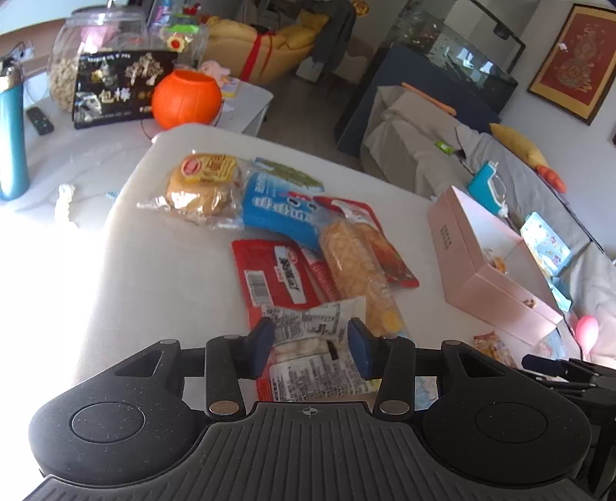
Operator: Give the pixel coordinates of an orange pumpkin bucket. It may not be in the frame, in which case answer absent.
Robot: 187,100
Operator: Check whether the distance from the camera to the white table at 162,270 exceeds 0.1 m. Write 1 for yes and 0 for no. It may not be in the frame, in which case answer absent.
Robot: 1
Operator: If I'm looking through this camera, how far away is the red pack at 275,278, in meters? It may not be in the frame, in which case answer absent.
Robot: 0.217
